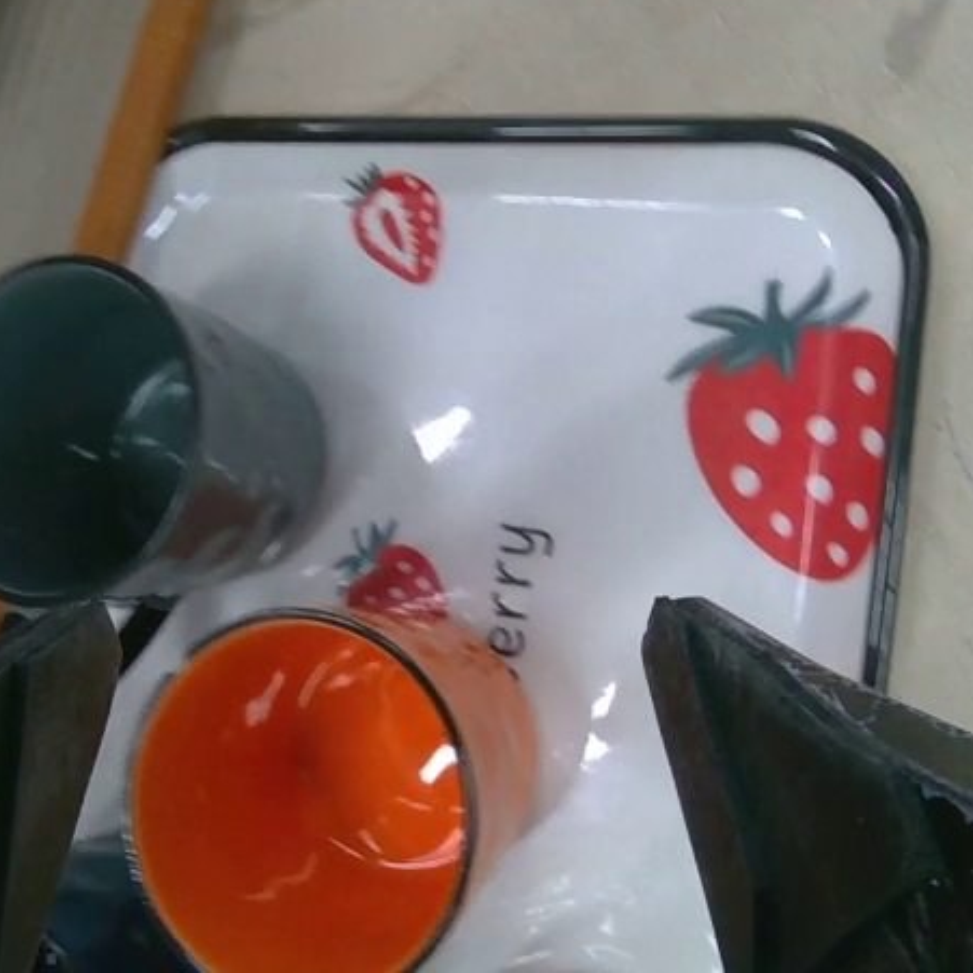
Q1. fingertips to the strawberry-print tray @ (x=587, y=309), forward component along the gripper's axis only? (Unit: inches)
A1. 5.8 inches.

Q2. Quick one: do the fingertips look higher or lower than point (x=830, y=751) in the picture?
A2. Higher.

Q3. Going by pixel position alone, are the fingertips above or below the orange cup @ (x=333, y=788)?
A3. Above.

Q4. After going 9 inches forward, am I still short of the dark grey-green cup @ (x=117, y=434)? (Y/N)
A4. N.

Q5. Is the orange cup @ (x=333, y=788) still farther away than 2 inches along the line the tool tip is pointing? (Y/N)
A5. N.

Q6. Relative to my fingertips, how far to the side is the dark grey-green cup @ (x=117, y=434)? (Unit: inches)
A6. 4.0 inches left.

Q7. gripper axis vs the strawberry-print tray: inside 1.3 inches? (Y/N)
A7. N.

